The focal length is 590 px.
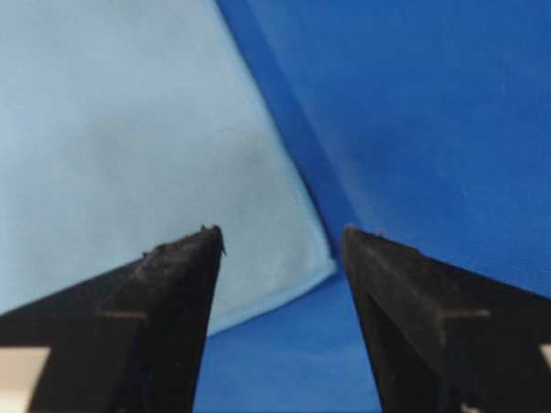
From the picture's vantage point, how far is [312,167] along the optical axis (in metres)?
0.26

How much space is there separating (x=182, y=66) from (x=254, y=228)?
0.08 metres

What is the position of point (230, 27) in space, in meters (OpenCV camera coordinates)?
(-0.021, -0.084, 0.278)

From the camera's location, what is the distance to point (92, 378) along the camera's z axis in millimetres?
75

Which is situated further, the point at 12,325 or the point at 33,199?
the point at 33,199

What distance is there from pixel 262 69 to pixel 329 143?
0.155 ft

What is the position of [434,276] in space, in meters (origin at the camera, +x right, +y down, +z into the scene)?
(0.029, 0.013, 0.109)

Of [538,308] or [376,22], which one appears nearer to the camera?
[538,308]

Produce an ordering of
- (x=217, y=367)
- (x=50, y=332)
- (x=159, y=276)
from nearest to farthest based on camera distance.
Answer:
(x=50, y=332) → (x=159, y=276) → (x=217, y=367)

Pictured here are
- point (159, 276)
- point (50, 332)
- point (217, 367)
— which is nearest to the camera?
point (50, 332)

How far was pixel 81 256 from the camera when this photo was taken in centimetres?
24.2

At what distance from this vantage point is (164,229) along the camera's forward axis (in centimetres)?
24.7

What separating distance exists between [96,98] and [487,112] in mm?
176

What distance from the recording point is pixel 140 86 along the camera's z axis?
26.5 cm

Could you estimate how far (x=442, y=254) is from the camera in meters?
0.25

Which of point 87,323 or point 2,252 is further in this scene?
point 2,252

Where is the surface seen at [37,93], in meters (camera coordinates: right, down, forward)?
(-0.106, -0.051, 0.263)

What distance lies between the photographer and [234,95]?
0.27 m

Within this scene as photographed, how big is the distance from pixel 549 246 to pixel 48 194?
21.3 cm

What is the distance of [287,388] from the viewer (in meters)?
0.23

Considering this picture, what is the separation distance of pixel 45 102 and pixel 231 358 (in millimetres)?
139

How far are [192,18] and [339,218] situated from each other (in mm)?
117

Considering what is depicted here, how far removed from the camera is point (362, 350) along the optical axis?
0.24 meters
